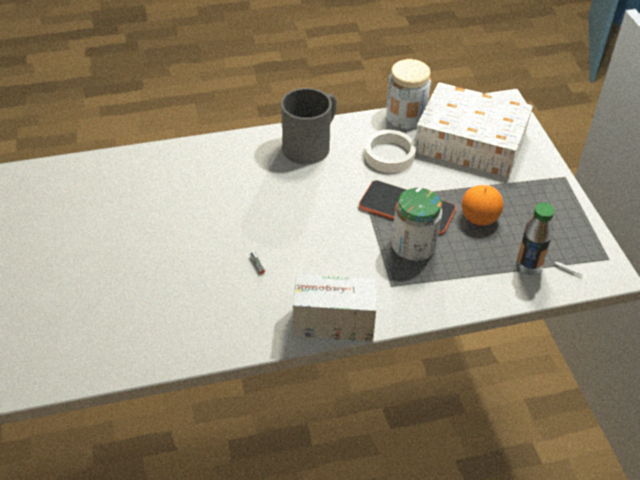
Estimate how far the mug at (307, 132) lies from the surface at (425, 76) in the physical scene.
About 0.25 meters apart.
how far is the surface at (466, 75) from the bottle at (536, 240) in real life
~1.82 meters
Please tell me whether the jar at (407, 93) or the bottle at (536, 240) is farther from the camera.
It's the jar.
how far away is the jar at (407, 93) from the surface at (603, 469)
My estimate is 1.04 meters.
From the camera's point of view, which is nearer: the mug at (307, 132) or the surface at (87, 86)?
The mug at (307, 132), it seems.
